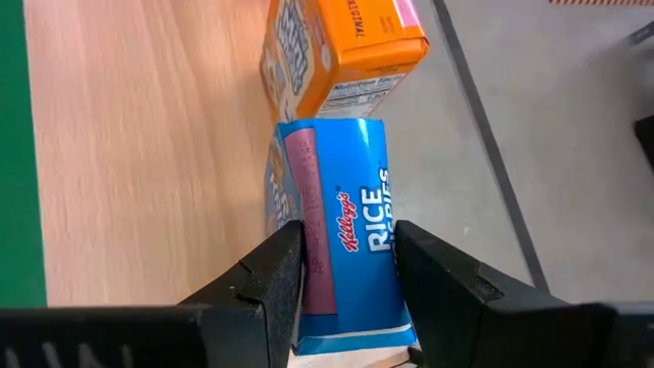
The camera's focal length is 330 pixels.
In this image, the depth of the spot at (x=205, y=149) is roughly 219 mm.
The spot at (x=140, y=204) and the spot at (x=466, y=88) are 1572 mm apart.
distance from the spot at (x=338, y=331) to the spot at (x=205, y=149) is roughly 165 mm
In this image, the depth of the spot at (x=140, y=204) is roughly 200 mm.
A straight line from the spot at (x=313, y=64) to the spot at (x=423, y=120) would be 1347 mm long.
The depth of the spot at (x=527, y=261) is 1366 mm.
